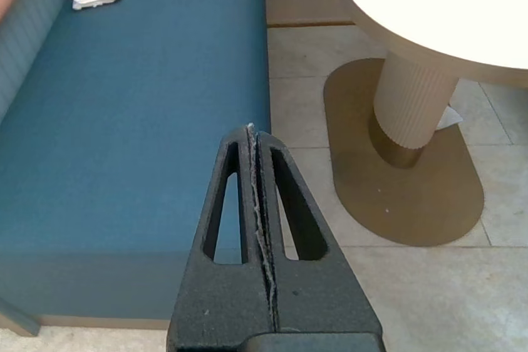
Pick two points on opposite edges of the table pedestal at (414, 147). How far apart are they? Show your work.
Physical size: about 38.7 cm
Edge pixels: (332, 167), (462, 137)
Size in the image = sqrt((462 - 332)^2 + (167 - 137)^2) = 133 px
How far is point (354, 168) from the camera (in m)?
1.109
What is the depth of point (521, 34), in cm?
33.8
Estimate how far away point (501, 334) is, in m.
0.825
